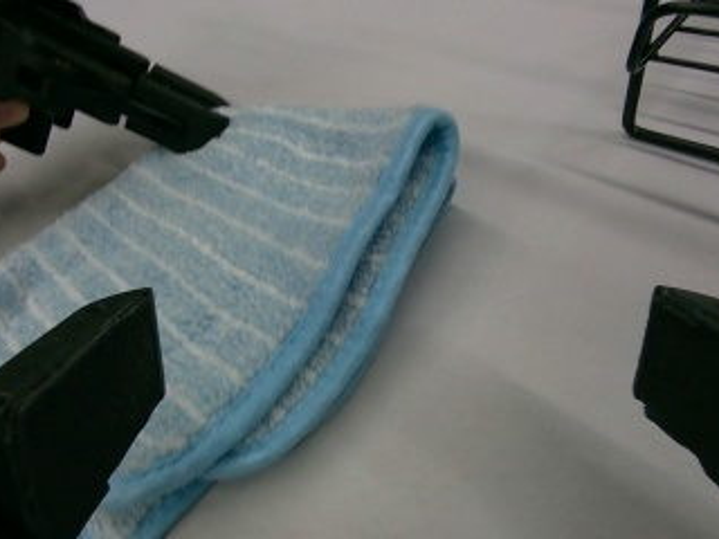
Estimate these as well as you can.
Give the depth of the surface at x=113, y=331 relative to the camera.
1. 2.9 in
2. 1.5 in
1
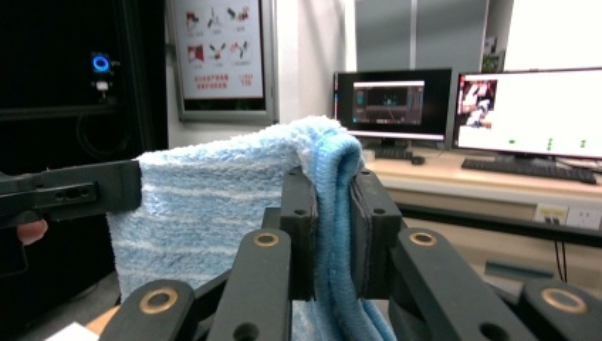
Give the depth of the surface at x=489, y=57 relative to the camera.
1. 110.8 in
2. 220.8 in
1
